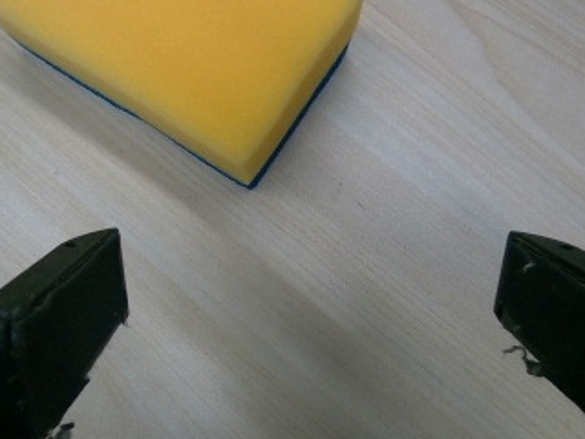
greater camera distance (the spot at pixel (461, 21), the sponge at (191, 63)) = the spot at pixel (461, 21)
